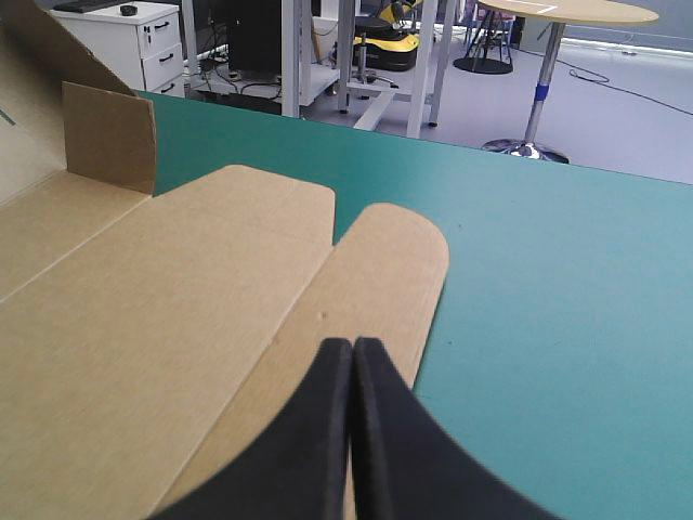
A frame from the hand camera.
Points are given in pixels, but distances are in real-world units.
How far are the spot at pixel column 443, row 122 and the spot at pixel column 171, row 46 from each other?
=> 1.53 meters.
How far are the spot at pixel column 434, row 178 and the spot at pixel column 366, row 388 from each other?
=> 0.53 meters.
How far are the spot at pixel column 485, row 109 and the spot at pixel column 463, row 126 from each other?
=> 0.38 meters.
closer one? the spot at pixel column 171, row 46 / the spot at pixel column 404, row 40
=> The spot at pixel column 171, row 46.
Tell me how far into the scene the spot at pixel column 366, row 388 sits, measured from the camera.
=> 0.09 meters.
Guess how far the spot at pixel column 485, row 109 is from the lens.
=> 3.37 meters.
Estimate the camera's range to the spot at pixel column 434, row 178.
=> 0.60 meters.
